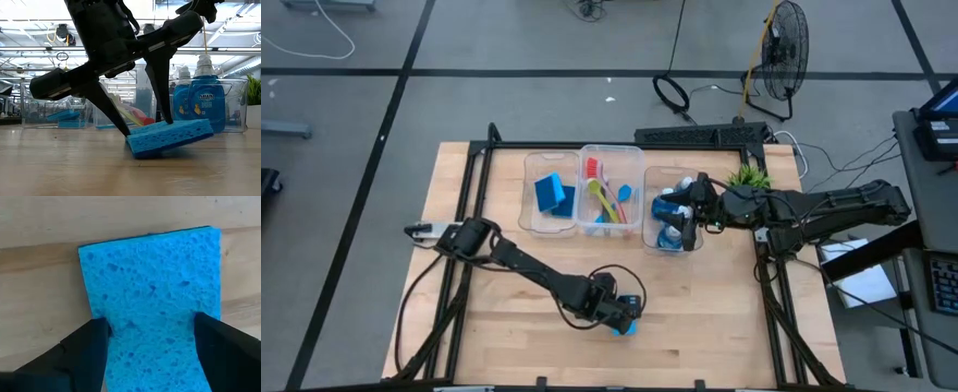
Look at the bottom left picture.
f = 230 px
You point straight at the flat blue sponge at <153, 286> after moving 0.2 centimetres right and 1.9 centimetres up.
